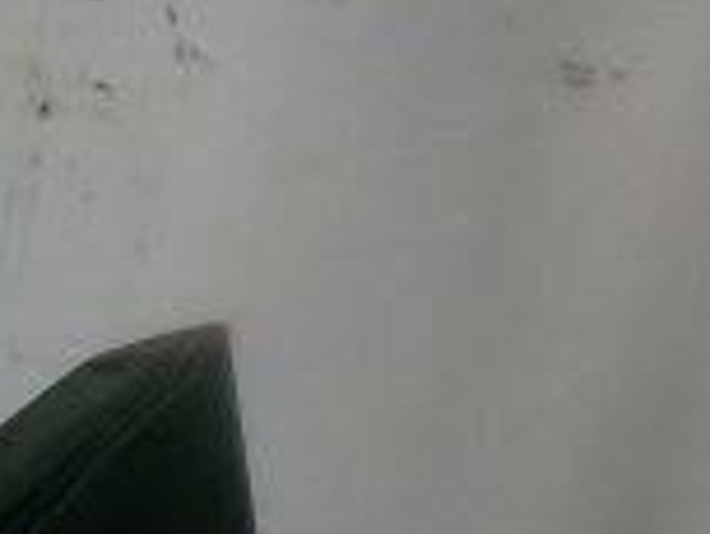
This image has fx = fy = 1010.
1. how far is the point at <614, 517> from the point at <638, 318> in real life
0.050 meters
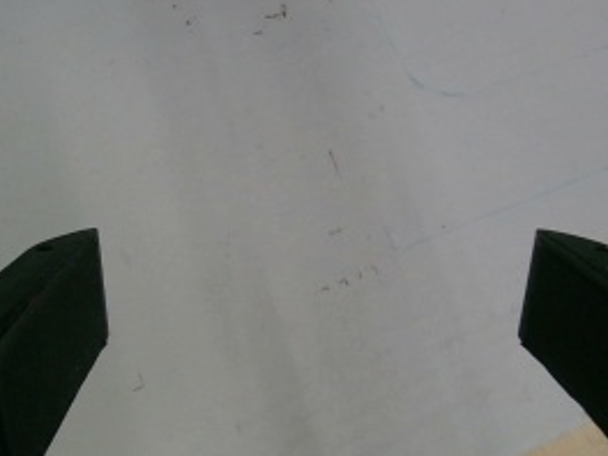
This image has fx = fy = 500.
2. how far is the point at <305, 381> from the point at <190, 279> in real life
0.078 meters
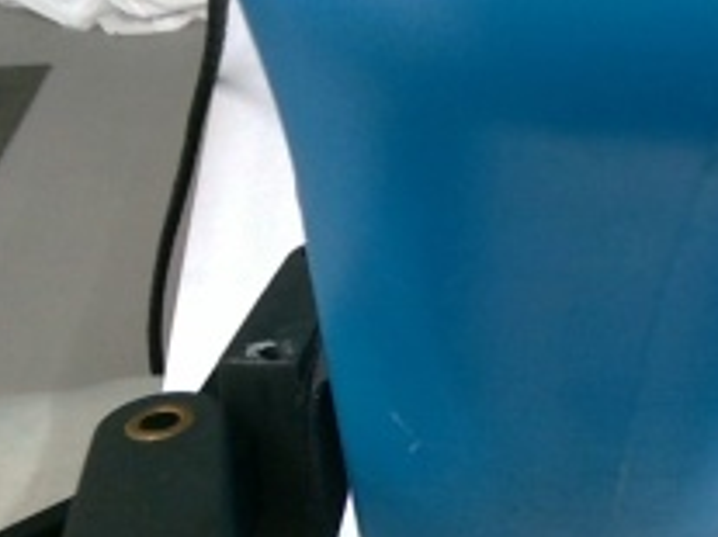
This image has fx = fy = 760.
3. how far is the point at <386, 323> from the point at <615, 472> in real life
0.023 meters
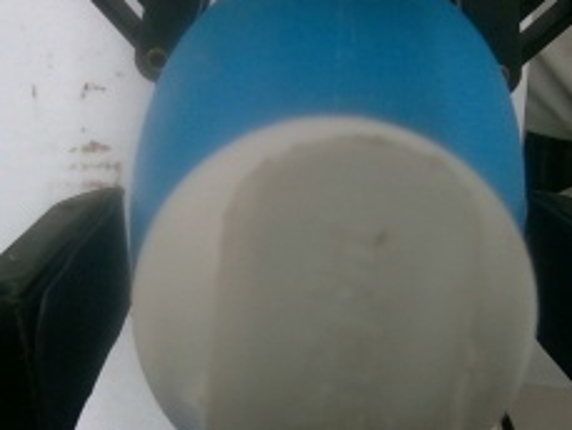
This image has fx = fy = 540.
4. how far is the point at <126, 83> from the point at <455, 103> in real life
0.271 meters
